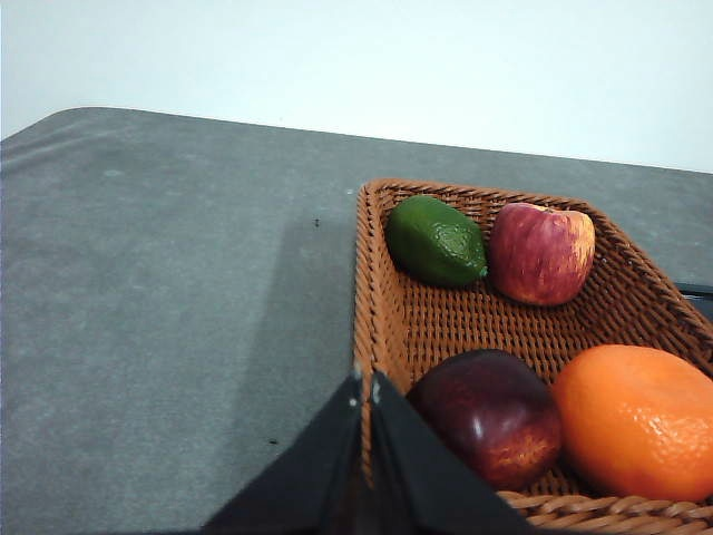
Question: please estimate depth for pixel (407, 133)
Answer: 28.3 inches

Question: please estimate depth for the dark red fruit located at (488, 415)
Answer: 7.8 inches

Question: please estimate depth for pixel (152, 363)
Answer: 11.6 inches

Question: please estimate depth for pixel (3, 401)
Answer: 10.2 inches

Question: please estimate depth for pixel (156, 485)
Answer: 9.1 inches

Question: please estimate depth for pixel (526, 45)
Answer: 25.9 inches

